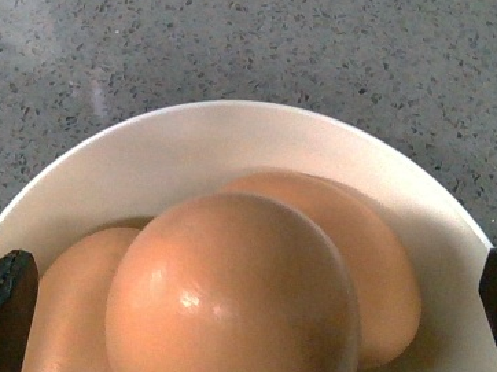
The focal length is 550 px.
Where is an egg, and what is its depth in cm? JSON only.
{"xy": [234, 330], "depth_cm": 7.5}
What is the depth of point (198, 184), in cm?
13.5
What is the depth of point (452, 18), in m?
0.21
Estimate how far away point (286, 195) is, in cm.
12.2
